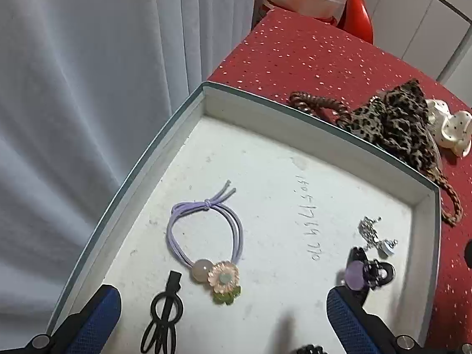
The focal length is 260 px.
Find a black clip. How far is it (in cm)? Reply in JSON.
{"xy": [163, 325], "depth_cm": 14.1}
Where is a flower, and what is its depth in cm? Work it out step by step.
Pixel: (224, 274)
Endpoints: (223, 261), (223, 293)
Span in the image = 293 - 261 = 32 px
Actual span ~ 1.9 cm
Depth = focal length * actual span / span in the image = 260 * 1.9 / 32 = 15.4 cm
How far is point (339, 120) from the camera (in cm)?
19.7
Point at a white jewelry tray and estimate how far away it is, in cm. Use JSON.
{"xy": [286, 161], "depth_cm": 19.0}
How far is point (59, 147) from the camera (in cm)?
31.3
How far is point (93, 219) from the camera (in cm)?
50.5
